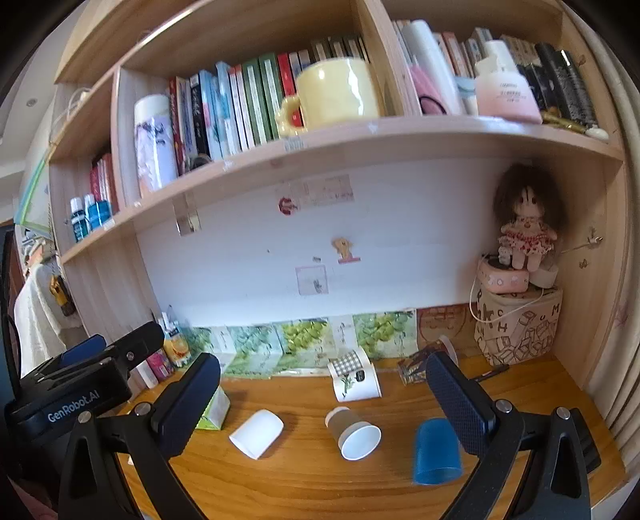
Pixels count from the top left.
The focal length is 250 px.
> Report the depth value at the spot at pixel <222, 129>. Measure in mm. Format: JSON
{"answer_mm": 332}
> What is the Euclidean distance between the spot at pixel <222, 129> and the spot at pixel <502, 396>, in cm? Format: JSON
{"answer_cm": 71.0}
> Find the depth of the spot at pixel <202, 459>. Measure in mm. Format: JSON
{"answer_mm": 345}
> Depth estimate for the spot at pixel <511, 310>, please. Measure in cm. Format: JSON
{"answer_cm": 37.6}
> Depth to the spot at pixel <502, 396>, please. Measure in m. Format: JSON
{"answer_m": 0.353}
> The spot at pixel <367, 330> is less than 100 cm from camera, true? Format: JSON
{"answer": true}
